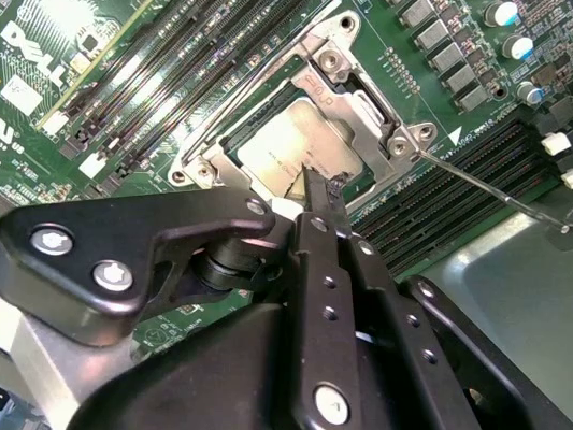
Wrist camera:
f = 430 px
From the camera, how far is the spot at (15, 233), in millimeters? 67 millimeters
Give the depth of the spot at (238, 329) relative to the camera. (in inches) 3.1 inches
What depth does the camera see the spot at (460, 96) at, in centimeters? 17.2 centimeters
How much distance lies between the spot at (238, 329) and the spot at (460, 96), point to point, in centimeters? 14.1 centimeters
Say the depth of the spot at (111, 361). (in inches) 2.7 inches
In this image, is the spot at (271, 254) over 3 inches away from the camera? yes
